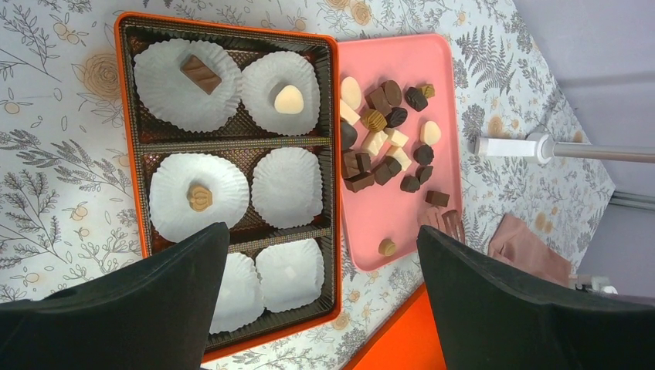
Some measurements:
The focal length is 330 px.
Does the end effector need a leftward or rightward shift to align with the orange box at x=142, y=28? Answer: left
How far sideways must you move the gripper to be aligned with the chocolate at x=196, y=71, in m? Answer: left 0.125 m
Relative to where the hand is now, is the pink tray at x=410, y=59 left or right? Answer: right
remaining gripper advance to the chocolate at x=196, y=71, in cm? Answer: 20.7 cm
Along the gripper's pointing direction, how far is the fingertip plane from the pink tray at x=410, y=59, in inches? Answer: 13.8 in
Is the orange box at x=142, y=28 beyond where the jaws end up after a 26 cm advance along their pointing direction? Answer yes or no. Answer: no
